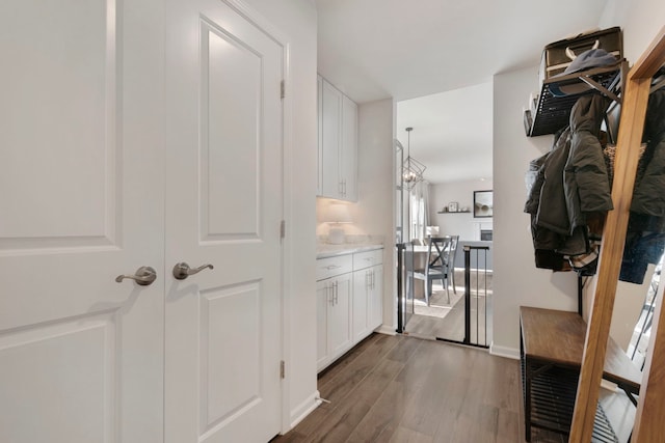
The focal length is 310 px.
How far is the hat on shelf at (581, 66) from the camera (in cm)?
140.1
